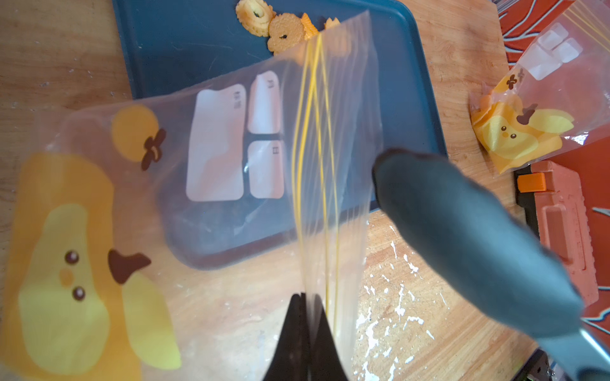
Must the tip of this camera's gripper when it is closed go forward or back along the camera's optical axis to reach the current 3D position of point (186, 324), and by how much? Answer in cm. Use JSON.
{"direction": "forward", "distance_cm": 7.5}

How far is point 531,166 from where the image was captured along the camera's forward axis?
1.425 ft

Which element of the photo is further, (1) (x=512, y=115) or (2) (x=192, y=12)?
(1) (x=512, y=115)

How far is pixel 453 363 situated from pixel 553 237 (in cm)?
32.2

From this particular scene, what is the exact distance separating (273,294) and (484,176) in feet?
1.419

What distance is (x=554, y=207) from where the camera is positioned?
41.1 cm

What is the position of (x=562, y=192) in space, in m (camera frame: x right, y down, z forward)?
(0.504, 0.017, 0.423)

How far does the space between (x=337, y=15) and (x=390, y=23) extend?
0.334 ft

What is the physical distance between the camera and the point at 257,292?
0.648 ft

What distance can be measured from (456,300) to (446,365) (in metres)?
0.084

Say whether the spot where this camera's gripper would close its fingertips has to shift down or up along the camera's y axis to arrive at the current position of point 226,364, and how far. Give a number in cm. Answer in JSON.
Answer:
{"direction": "down", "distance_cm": 9.1}

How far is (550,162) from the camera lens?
0.418 meters

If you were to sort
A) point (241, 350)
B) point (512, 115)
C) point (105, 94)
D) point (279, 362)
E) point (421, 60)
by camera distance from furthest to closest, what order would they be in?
point (512, 115) → point (421, 60) → point (241, 350) → point (105, 94) → point (279, 362)

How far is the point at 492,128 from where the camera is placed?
386mm

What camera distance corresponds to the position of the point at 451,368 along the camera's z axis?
0.304 metres

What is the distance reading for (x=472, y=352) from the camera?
32.9 cm

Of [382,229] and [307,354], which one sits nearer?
[307,354]

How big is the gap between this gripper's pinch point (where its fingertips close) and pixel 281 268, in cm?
12.2

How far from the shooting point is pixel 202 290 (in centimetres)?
17.8

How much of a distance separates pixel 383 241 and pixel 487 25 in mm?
564

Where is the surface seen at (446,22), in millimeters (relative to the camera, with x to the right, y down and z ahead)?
(265, -290, 410)

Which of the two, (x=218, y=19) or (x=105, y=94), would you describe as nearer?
(x=105, y=94)

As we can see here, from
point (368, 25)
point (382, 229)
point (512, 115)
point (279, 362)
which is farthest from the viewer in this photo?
point (512, 115)

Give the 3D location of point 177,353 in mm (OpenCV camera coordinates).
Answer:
(-101, 122, 164)

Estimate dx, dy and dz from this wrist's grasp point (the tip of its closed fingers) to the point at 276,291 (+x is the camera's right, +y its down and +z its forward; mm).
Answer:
(-31, 46, 111)

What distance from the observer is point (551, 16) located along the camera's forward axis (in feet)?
1.648

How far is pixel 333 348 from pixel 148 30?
24.8 cm
